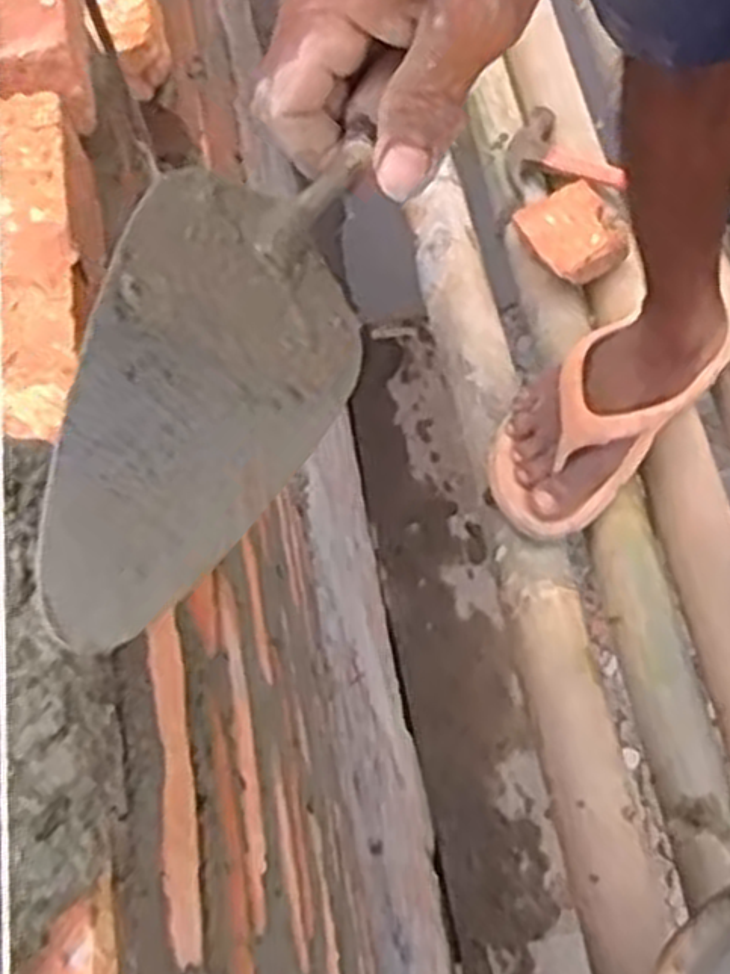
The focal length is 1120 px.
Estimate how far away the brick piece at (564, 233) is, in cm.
103.2
